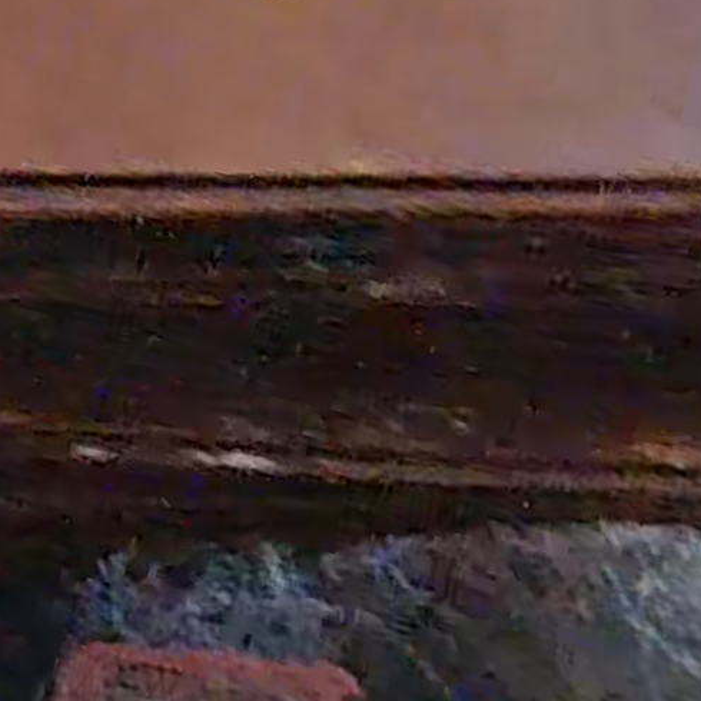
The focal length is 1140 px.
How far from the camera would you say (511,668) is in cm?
86.3

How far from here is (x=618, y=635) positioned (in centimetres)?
88.0

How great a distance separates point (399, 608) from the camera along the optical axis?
34.10 inches

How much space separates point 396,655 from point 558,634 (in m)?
0.12

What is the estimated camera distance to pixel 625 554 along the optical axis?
908 millimetres

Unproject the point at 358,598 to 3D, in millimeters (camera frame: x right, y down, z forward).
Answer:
(1, 176, 862)

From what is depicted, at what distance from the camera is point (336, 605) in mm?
859

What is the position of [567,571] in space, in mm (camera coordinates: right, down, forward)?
(153, 157, 894)

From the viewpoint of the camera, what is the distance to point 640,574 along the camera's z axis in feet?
2.96

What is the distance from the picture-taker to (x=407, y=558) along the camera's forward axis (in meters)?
0.87

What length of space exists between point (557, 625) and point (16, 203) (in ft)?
2.06

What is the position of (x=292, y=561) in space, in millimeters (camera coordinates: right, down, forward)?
(-46, 151, 857)

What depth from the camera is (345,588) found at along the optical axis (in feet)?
2.83

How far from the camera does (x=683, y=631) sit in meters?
0.89
